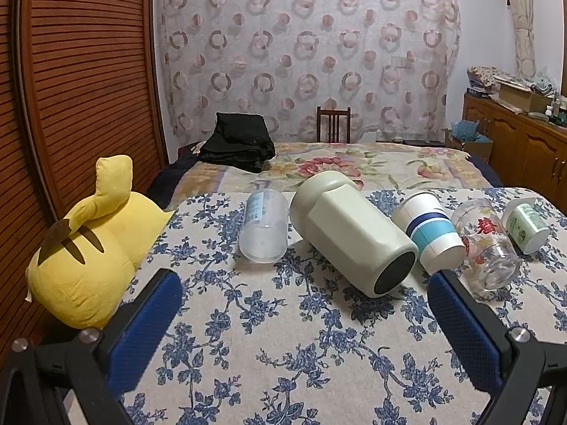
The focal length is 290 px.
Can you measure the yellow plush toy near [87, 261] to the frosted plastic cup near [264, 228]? ~0.420 meters
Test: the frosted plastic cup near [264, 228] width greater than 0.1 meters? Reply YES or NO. NO
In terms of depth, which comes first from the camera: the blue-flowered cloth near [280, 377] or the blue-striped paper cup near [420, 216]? the blue-flowered cloth
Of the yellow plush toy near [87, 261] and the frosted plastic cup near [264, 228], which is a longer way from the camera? the yellow plush toy
